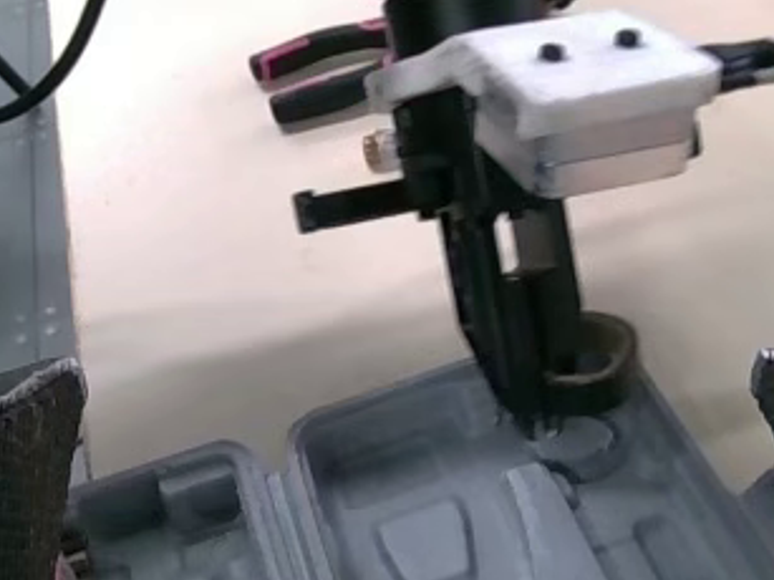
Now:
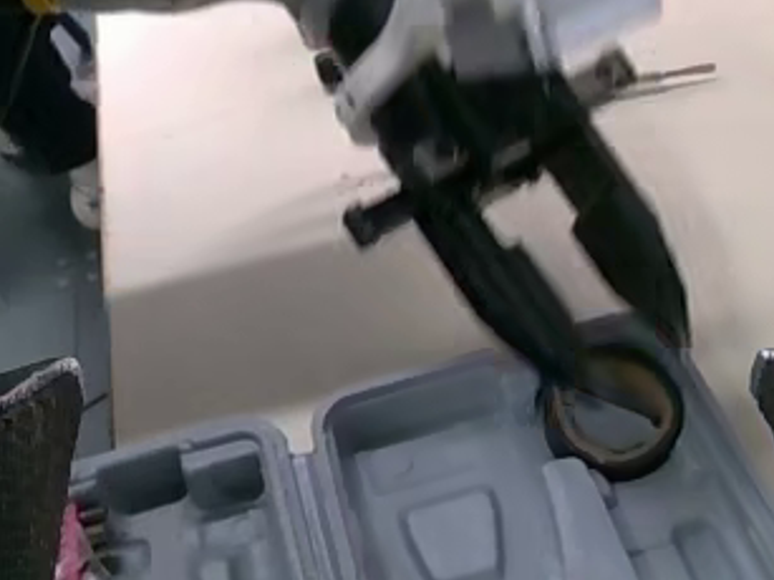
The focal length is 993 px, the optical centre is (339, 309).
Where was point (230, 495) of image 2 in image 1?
[208, 518]
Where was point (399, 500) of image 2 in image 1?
[372, 513]
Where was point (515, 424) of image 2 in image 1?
[478, 436]
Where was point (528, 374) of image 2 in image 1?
[488, 388]
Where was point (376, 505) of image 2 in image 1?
[350, 519]
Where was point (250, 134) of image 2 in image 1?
[210, 175]
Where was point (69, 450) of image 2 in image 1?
on the gripper
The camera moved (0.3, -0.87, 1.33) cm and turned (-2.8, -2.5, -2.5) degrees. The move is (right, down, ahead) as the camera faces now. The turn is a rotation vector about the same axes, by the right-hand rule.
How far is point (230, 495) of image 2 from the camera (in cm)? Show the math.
In image 1: (208, 518)
Lens distortion: small
Without the rotation = (208, 518) rotated by (2.8, 2.5, 2.5) degrees = (245, 462)
Shift in y = 462 - 495 = -33 px
Pixels from centre = 462 - 309 = 153 px
Depth = (focal length * move down - pixels from centre * move ahead) / shift = (993 * (-0.87) - 153 * 1.33) / (-33) = (-863.91 - 203.49) / (-33) = -1067.4 / (-33) = 32.3 cm
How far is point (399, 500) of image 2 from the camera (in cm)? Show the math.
In image 1: (372, 513)
Lens distortion: small
Without the rotation = (372, 513) rotated by (2.8, 2.5, 2.5) degrees = (407, 465)
Shift in y = 465 - 500 = -35 px
Pixels from centre = 465 - 309 = 156 px
Depth = (focal length * move down - pixels from centre * move ahead) / shift = (993 * (-0.87) - 156 * 1.33) / (-35) = (-863.91 - 207.48) / (-35) = -1071.39 / (-35) = 30.6 cm
